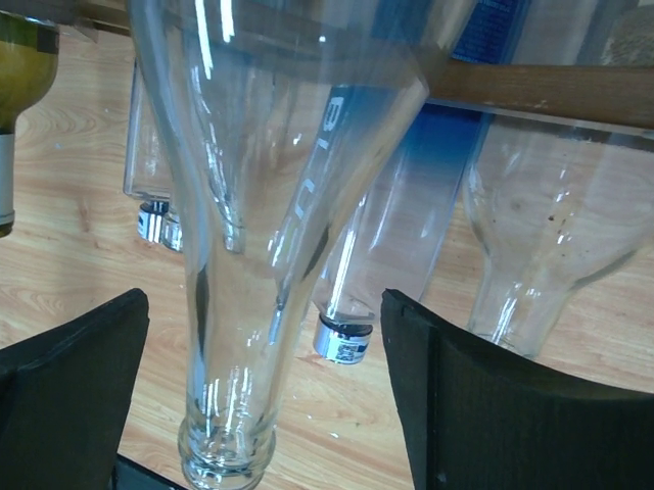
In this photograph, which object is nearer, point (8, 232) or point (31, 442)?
point (31, 442)

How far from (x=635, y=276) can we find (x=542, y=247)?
0.172m

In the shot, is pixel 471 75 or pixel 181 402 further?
pixel 181 402

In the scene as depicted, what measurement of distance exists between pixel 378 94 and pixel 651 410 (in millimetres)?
71

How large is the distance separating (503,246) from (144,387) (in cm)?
42.6

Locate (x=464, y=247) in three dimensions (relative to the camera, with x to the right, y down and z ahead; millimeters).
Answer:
(94, 2, 314)

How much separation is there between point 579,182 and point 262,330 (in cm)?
10.8

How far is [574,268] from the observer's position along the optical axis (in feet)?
0.508

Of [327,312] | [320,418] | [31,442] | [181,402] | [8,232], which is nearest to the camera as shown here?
[31,442]

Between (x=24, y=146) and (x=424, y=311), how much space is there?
20.06 inches

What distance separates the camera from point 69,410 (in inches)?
3.51

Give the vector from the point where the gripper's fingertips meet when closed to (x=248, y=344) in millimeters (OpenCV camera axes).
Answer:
(0, 9, -26)

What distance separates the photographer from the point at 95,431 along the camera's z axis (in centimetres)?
10.2

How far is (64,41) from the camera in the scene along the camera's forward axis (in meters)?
0.403

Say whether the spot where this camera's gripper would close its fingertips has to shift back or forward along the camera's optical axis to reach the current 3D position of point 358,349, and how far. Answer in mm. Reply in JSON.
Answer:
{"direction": "forward", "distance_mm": 121}

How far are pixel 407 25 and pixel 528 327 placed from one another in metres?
0.124

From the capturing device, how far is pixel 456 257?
1.042ft

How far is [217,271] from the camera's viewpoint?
0.358 ft

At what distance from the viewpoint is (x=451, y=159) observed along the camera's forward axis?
0.230 meters

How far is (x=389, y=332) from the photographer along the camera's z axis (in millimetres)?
139

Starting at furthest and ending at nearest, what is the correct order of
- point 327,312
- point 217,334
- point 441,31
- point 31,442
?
point 327,312, point 217,334, point 441,31, point 31,442

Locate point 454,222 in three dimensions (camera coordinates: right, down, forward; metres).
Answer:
(0.086, -0.016, 0.313)

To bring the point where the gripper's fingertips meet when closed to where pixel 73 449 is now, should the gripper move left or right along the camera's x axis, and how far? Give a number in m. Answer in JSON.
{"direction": "left", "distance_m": 0.034}

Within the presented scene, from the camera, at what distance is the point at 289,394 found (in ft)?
1.290

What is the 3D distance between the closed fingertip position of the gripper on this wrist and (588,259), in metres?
0.108

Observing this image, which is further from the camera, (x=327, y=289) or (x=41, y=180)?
(x=41, y=180)

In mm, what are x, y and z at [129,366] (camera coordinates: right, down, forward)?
(-59, 36, 125)
